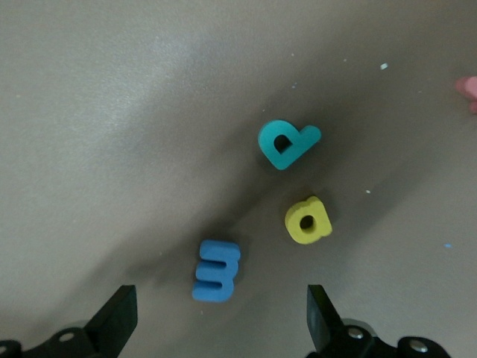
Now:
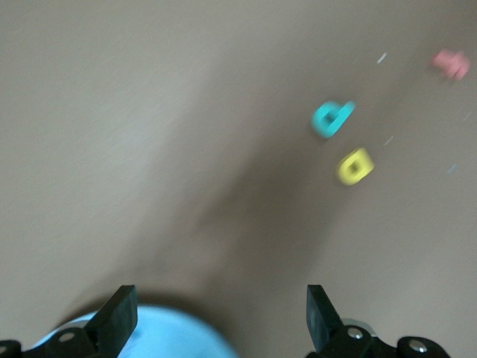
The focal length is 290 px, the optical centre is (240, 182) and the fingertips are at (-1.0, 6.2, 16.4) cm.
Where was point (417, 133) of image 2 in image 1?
[409, 188]
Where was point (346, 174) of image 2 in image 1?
[297, 229]
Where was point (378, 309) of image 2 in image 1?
out of view
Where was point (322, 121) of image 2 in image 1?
[272, 144]
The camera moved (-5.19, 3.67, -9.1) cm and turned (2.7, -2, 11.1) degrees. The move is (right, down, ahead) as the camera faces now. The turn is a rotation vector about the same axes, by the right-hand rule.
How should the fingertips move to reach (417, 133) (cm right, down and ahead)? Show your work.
Match in image 1: (409, 188)
Lens distortion: small
Corrected for the turn = (409, 188) rotated by (-2.7, 2, -11.1) degrees = (422, 168)
Disparity in y = 168 - 133 = 35 px
Pixels from centre = 168 - 182 = -14 px
Depth = (focal length × move down - pixels from centre × move ahead) / disparity = (290 × 3.67 - (-14) × (-9.1)) / 35 = (1064.3 - 127.4) / 35 = 936.9 / 35 = 26.8 cm
Right of the camera = (x - centre x) × depth / focal length = (417 - 240) × 26.8 / 290 = 16.4 cm
Down from the camera = (y - centre y) × depth / focal length = (133 - 182) × 26.8 / 290 = -4.5 cm
From the fingertips = (right, down, depth) - fingertips = (16.4, -4.5, 26.8) - (-1.0, 6.2, 16.4) = (17.4, -10.7, 10.4) cm
Would the fingertips close on that exact spot? no
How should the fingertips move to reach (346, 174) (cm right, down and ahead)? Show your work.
Match in image 1: (297, 229)
Lens distortion: small
Corrected for the turn = (297, 229) rotated by (-2.7, 2, -11.1) degrees = (317, 230)
Disparity in y = 230 - 174 = 56 px
Pixels from centre = 230 - 182 = 48 px
Depth = (focal length × move down - pixels from centre × move ahead) / disparity = (290 × 3.67 - 48 × (-9.1)) / 56 = (1064.3 - (-436.8)) / 56 = 1501.1 / 56 = 26.8 cm
Right of the camera = (x - centre x) × depth / focal length = (346 - 240) × 26.8 / 290 = 9.8 cm
Down from the camera = (y - centre y) × depth / focal length = (174 - 182) × 26.8 / 290 = -0.7 cm
From the fingertips = (right, down, depth) - fingertips = (9.8, -0.7, 26.8) - (-1.0, 6.2, 16.4) = (10.8, -6.9, 10.4) cm
Would the fingertips close on that exact spot? no
